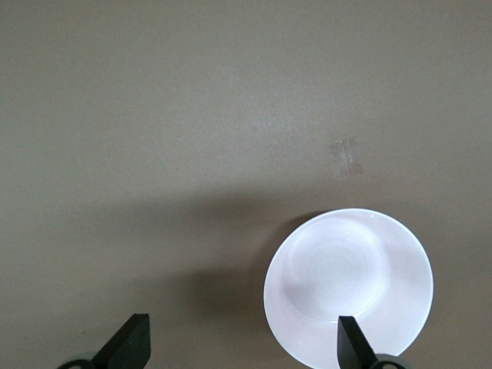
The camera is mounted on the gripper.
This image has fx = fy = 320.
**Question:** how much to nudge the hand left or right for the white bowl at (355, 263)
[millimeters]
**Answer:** right by 84

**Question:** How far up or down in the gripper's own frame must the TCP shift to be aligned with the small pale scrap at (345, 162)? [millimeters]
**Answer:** up by 85

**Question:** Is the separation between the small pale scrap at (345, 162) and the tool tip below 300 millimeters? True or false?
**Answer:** true

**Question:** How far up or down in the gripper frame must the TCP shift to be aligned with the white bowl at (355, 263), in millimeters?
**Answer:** up by 3

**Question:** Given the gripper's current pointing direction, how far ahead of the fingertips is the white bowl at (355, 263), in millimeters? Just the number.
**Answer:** 99

